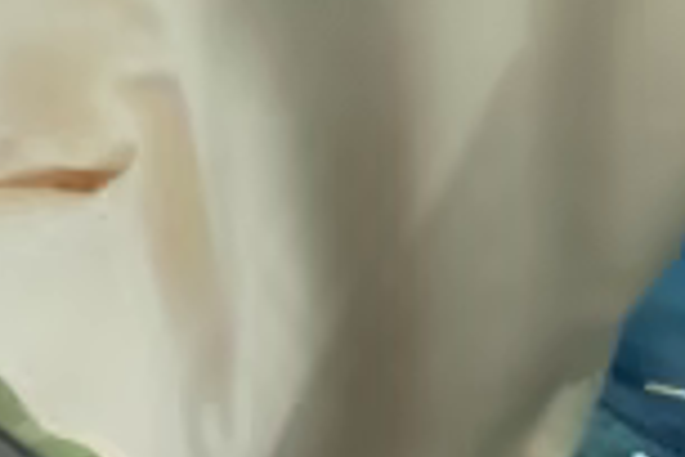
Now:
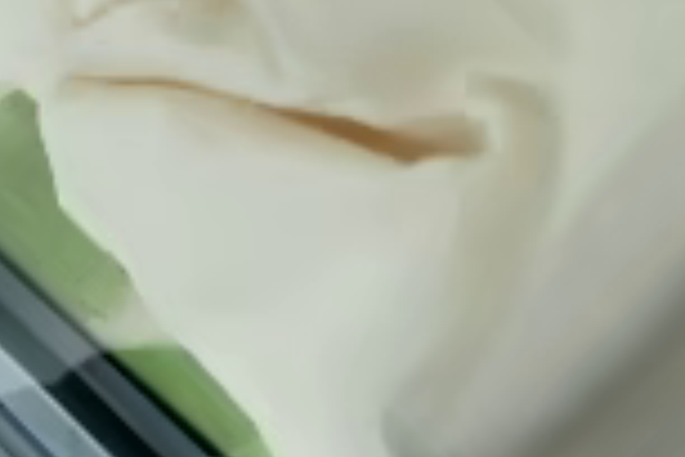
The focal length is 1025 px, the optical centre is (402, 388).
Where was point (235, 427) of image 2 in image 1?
out of view
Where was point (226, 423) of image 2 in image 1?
out of view
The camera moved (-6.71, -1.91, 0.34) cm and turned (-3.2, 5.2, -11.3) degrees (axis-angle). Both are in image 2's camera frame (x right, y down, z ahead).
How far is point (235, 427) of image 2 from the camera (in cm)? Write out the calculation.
Match in image 1: out of view, so can't triangulate
Estimated depth ≈ 32.2 cm
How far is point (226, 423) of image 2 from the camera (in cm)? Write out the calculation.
Match in image 1: out of view, so can't triangulate
Estimated depth ≈ 32.4 cm
